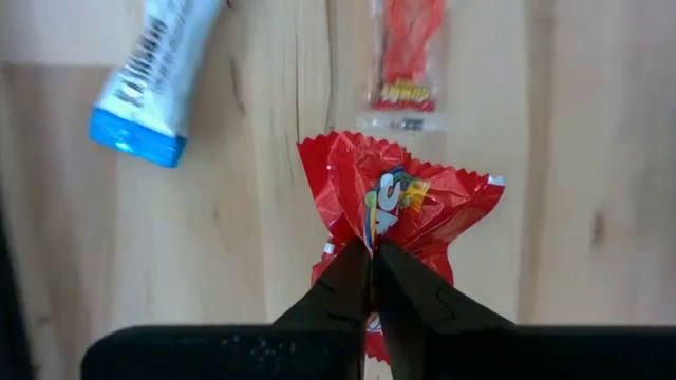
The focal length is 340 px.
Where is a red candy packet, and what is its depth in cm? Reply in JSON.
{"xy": [393, 196], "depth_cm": 10.3}
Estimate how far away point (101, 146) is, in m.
0.133
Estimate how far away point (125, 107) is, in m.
0.120
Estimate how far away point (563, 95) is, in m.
0.166
